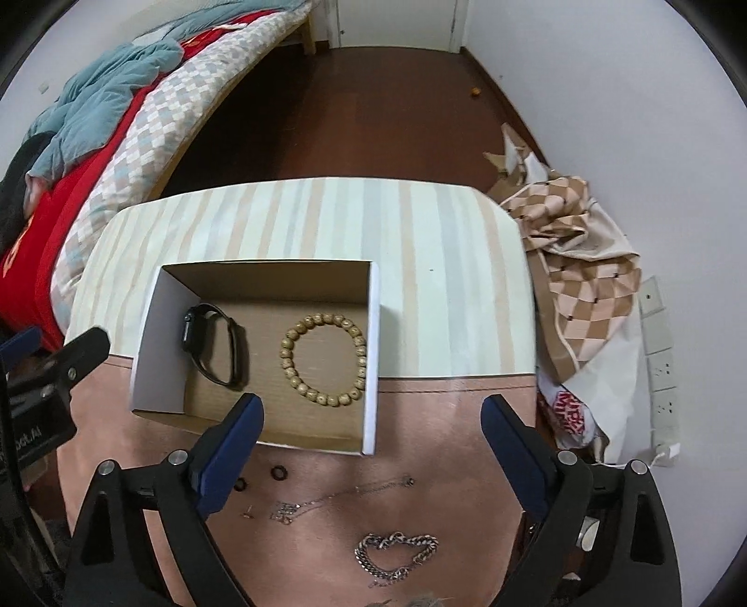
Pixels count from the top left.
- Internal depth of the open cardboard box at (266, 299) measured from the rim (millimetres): 70 mm
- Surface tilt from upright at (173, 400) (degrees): 1°
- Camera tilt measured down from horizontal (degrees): 69°
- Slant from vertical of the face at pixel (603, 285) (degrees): 47°
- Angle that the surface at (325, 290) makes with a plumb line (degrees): 4°
